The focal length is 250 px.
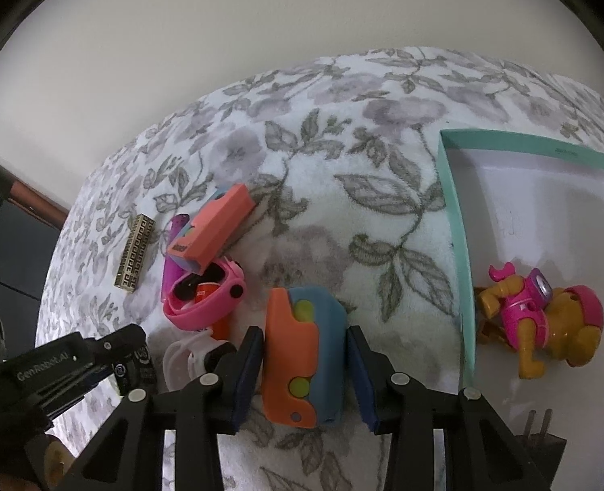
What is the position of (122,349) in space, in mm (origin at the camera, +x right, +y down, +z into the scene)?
(-121, 67, 123)

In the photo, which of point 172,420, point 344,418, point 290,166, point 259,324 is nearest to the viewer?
point 172,420

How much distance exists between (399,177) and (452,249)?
2.27 inches

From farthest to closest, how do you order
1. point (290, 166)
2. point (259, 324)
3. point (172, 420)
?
1. point (290, 166)
2. point (259, 324)
3. point (172, 420)

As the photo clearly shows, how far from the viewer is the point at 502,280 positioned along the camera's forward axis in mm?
87

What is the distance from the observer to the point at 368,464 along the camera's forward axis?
86mm

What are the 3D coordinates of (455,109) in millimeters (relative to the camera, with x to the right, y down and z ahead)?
(127, -117, 156)

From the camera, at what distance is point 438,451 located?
0.242ft

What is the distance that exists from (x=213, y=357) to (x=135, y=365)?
0.089m

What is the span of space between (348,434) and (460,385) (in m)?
0.062

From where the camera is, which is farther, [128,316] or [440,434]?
[128,316]

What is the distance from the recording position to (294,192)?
0.568ft

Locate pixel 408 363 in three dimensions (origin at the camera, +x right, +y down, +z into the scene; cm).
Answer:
(5.3, 5.7, 10.4)

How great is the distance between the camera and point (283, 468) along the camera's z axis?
0.320 feet

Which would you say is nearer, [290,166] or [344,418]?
[344,418]

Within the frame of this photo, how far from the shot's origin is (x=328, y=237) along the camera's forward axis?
5.88 inches

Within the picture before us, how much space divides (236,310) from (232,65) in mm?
363

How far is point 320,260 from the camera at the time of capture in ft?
0.475

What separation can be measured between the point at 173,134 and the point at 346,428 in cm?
40.4

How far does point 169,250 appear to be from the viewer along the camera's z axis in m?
0.148

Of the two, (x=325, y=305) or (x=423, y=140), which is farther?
(x=423, y=140)

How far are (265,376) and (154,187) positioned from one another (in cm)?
27.2

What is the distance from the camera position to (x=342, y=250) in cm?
14.3
